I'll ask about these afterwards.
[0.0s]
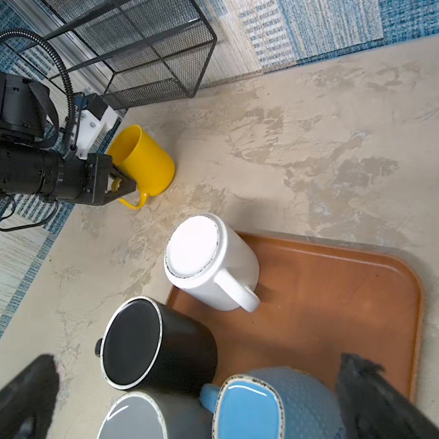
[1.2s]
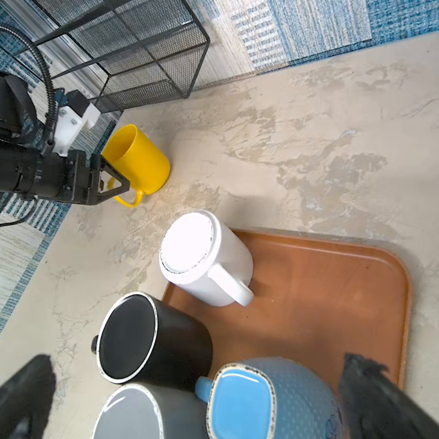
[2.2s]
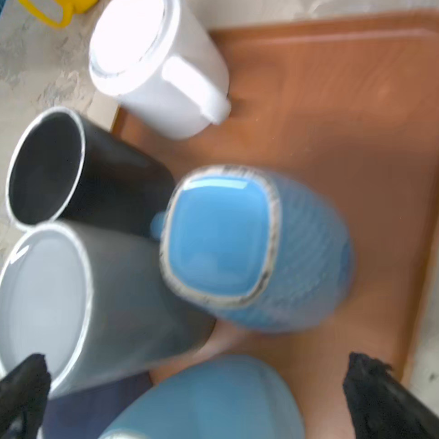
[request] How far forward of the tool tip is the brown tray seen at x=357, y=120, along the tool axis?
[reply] approximately 5.4 inches
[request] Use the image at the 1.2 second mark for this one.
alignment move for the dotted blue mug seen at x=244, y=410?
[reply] 1.2 inches to the right, then 4.6 inches down
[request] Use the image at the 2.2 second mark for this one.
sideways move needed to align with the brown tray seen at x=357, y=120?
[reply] 4.2 inches to the right
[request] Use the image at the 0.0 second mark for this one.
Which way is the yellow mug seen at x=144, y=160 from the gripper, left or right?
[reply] left
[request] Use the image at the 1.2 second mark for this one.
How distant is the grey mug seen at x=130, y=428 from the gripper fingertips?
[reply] approximately 7.2 inches
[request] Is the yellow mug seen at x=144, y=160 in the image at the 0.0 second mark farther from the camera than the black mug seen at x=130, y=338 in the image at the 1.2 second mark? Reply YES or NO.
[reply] YES
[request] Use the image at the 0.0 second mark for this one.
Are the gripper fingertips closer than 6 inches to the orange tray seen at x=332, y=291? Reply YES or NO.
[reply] NO
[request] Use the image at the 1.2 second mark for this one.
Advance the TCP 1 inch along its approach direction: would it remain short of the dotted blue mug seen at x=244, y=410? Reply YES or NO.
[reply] YES
